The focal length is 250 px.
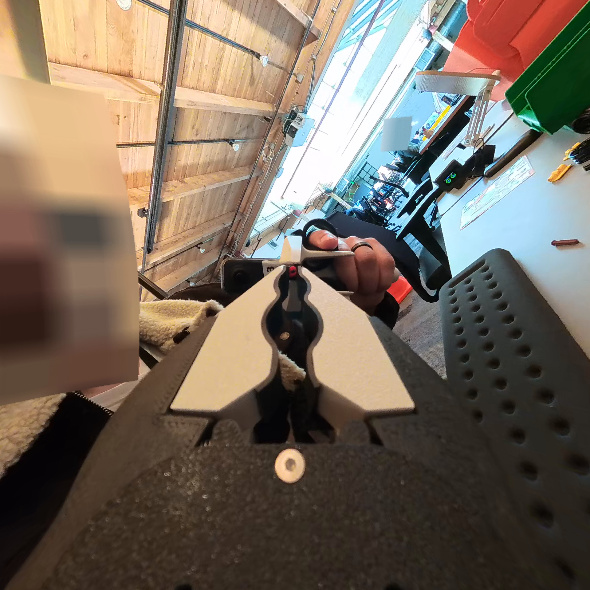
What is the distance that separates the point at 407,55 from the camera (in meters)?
4.71

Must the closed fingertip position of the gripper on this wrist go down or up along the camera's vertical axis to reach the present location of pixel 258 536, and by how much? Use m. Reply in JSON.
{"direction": "down", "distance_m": 0.055}

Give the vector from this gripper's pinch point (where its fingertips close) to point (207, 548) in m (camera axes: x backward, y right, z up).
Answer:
(0.112, -0.013, -0.056)

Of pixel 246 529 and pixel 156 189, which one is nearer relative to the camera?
pixel 246 529

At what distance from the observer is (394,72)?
4.87 meters

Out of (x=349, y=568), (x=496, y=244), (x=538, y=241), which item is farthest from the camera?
(x=496, y=244)

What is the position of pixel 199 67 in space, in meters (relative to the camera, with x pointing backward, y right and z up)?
(-2.978, -1.148, 2.737)

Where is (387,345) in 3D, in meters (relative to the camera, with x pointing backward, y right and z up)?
(-0.083, 0.031, -0.017)

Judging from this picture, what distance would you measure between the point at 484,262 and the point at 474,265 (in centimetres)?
1.1

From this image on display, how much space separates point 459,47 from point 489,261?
2.913ft

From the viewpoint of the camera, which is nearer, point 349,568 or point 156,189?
point 349,568

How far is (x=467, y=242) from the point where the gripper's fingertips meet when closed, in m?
0.44

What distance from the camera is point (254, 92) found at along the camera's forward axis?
13.439 feet

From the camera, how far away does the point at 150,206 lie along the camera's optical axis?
320.5 cm

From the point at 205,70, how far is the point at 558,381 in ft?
13.96

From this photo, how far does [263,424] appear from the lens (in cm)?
26.6

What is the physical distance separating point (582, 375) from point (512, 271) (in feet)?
0.48

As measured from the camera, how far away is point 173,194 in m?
3.65

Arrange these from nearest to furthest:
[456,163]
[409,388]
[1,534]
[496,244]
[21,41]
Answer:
1. [409,388]
2. [1,534]
3. [496,244]
4. [456,163]
5. [21,41]

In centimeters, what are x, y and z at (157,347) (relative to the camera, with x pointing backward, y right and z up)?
(-32.5, -18.1, -6.9)

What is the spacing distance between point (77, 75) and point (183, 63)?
4.147 ft

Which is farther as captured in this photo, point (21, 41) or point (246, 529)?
point (21, 41)

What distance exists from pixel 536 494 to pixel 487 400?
67 mm

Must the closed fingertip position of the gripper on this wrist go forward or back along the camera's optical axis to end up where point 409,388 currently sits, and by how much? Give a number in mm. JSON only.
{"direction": "back", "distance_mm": 83}

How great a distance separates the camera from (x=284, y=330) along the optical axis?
13.93 inches

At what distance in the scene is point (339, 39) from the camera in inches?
164.04

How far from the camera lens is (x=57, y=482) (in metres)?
0.19
